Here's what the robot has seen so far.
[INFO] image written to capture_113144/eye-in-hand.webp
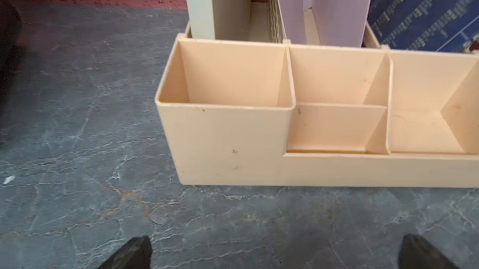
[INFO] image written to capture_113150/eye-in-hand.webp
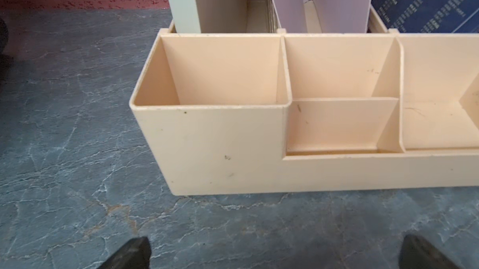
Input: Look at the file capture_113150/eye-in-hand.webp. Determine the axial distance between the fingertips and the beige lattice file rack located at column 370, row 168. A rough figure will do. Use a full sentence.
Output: Counting only the direction the gripper points, the beige lattice file rack located at column 370, row 168 is ahead of the jaw tips by 84 mm.
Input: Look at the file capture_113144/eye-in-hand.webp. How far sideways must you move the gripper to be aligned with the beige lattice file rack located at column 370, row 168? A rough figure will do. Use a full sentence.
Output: For the fingers to line up with the beige lattice file rack located at column 370, row 168, the hand should shift 77 mm right.
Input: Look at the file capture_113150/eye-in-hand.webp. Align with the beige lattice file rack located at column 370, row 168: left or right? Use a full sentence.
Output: Relative to the gripper, the beige lattice file rack located at column 370, row 168 is on the right.
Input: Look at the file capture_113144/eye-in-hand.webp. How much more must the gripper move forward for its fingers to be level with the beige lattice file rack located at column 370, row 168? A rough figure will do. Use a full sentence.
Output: Only counting the approach direction, the beige lattice file rack located at column 370, row 168 is forward of the fingertip plane by 105 mm.
